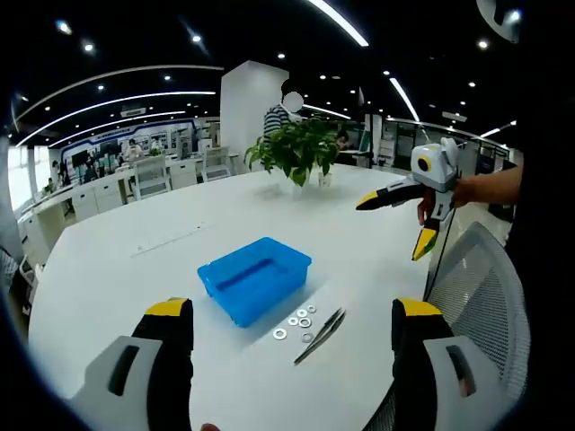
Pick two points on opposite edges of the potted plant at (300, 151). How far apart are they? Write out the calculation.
Real span ≈ 33.4 cm
Edges: (265, 168), (335, 136)
Span in pixels = √((335 - 265)² + (168 - 136)²) = 77 px
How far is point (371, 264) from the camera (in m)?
0.388
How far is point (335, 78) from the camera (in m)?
3.520
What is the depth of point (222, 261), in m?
0.319
